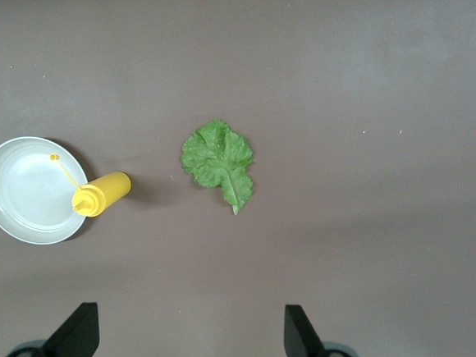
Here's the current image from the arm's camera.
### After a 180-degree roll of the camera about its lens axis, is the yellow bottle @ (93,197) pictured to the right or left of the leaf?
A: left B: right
B

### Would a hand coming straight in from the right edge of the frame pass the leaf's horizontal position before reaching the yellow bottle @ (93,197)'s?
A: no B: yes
B

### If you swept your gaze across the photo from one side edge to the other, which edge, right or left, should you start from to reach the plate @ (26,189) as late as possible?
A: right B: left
A

